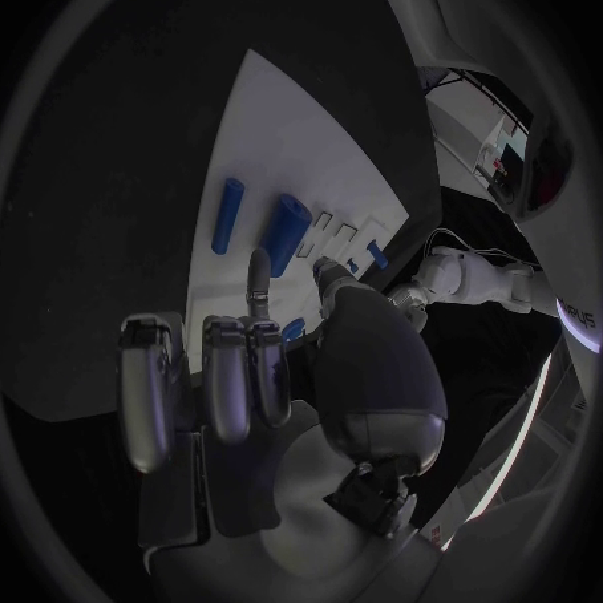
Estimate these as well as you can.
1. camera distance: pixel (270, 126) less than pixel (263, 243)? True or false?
True.
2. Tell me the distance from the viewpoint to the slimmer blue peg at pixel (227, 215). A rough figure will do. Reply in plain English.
Seen from the camera, the slimmer blue peg at pixel (227, 215) lies at a depth of 11cm.
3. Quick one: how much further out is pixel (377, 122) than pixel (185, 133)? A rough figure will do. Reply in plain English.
The front-to-back separation from pixel (185, 133) back to pixel (377, 122) is 6cm.
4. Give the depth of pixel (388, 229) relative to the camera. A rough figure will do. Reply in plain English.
The camera sees pixel (388, 229) at a depth of 32cm.
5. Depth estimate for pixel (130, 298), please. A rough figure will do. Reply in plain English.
From the lens, pixel (130, 298) is about 12cm away.
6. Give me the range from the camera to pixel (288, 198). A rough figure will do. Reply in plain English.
Measured from the camera, pixel (288, 198) is 14cm away.
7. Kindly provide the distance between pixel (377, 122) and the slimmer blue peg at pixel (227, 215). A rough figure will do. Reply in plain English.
As the crow flies, pixel (377, 122) to the slimmer blue peg at pixel (227, 215) is 16cm.
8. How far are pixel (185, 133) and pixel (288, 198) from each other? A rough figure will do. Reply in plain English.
Taking depth into account, pixel (185, 133) and pixel (288, 198) are 9cm apart.
